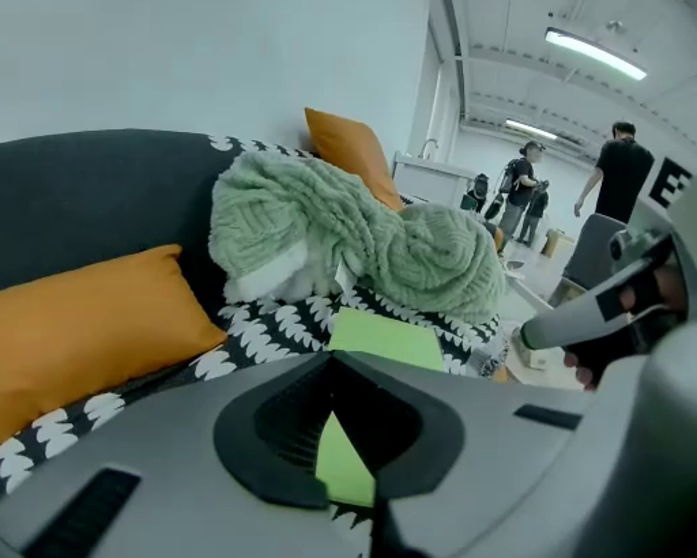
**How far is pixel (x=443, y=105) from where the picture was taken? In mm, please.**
The camera is 2226 mm from pixel (x=443, y=105).

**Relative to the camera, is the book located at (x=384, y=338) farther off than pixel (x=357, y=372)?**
yes

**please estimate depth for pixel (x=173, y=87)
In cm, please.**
Estimated at 18.3 cm.

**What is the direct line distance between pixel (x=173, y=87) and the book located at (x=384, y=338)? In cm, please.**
Looks like 54.4 cm.

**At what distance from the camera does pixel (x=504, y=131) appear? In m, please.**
3.564 m, roughly.

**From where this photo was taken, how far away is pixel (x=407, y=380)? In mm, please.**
76 mm or so.

